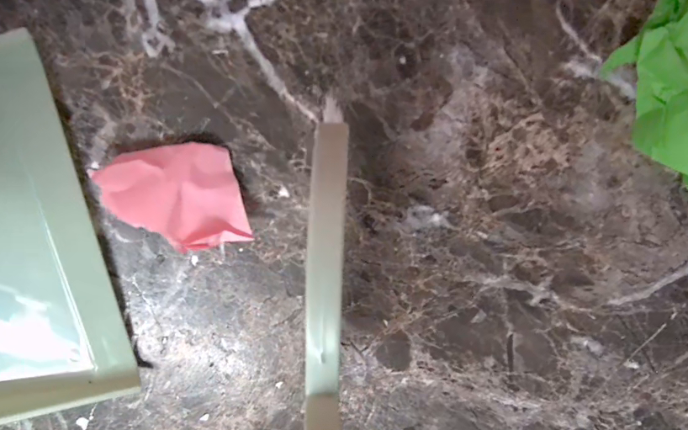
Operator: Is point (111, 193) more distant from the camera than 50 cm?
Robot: No
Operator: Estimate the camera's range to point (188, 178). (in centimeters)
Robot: 22
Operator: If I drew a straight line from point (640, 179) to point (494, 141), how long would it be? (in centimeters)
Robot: 6
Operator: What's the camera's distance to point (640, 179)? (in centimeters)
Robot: 23
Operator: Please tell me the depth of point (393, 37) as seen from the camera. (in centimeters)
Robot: 21
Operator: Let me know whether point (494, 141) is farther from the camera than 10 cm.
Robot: Yes
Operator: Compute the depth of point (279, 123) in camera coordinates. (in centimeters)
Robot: 22
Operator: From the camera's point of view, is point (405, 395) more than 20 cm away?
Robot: Yes
